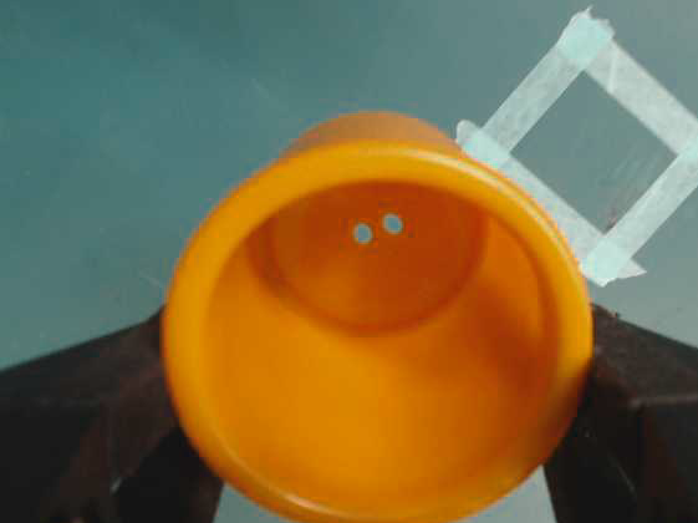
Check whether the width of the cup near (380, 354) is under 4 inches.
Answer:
yes
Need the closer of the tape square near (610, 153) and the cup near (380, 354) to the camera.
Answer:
cup
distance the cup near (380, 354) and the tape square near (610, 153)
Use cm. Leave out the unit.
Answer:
12.9
